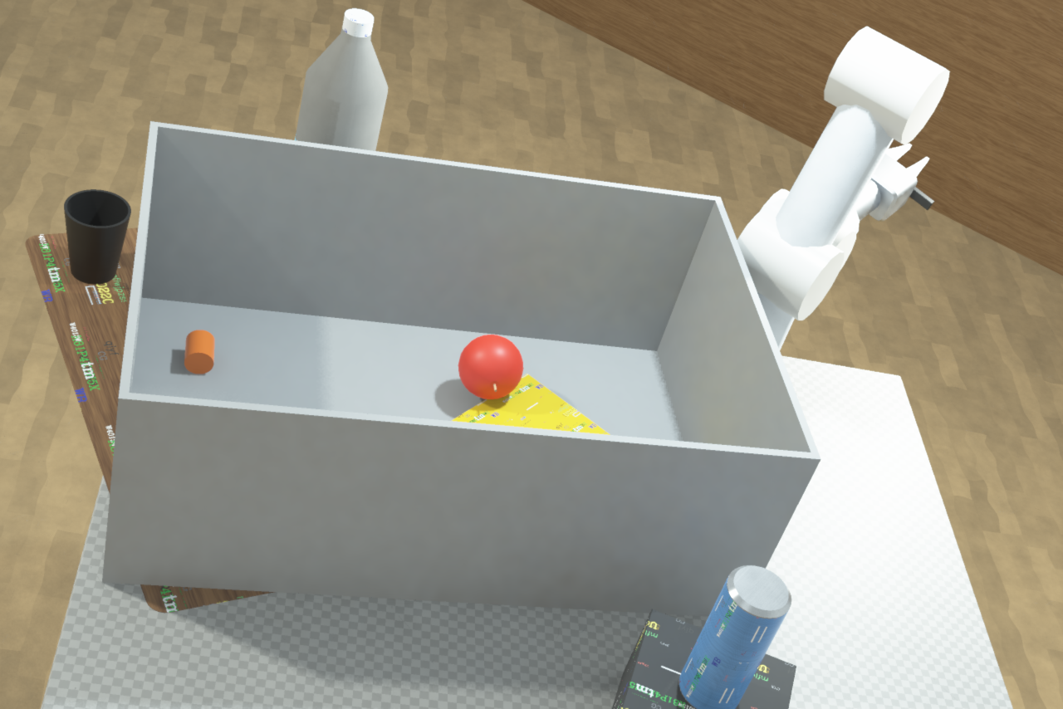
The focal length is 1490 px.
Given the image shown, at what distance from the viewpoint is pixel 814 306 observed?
1598mm

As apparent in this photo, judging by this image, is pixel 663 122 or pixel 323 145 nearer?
pixel 323 145

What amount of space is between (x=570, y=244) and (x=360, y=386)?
0.901 ft

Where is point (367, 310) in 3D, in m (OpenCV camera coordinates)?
(-0.181, -0.049, 1.638)

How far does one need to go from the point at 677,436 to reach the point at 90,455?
1.410m

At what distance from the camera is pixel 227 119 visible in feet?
11.776

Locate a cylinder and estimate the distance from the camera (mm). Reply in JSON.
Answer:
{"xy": [199, 352], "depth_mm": 1500}

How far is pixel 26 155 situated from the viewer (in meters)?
3.287

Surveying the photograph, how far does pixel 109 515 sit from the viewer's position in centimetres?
124.2

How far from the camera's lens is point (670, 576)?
4.561ft

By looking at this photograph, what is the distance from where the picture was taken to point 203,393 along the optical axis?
149.8 centimetres

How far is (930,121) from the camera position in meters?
3.976

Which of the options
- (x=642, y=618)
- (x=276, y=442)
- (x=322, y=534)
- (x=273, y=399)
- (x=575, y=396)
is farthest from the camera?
(x=575, y=396)

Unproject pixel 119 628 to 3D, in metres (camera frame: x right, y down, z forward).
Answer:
(-0.351, 0.233, 1.264)

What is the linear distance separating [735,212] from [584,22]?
90.3cm

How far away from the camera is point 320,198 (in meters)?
1.532

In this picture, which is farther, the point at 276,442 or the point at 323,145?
the point at 323,145

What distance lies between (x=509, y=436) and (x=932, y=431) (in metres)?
2.274
